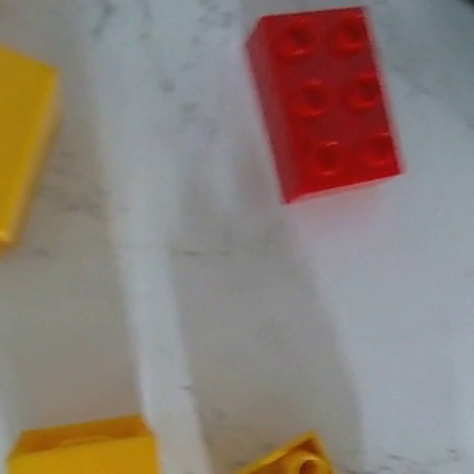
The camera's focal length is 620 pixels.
**If the camera panned left, would the red lego at (x=316, y=74)'s distance from the centre of the view grow?**
yes

**Suppose this picture is shown in a mirrored, selfie-style preview. Does the red lego at (x=316, y=74) appear on the right or left side of the yellow brick at (x=113, y=451)?**
left

**If you read the photo like a line of English text, does the yellow brick at (x=113, y=451) come after or before the middle?**
before

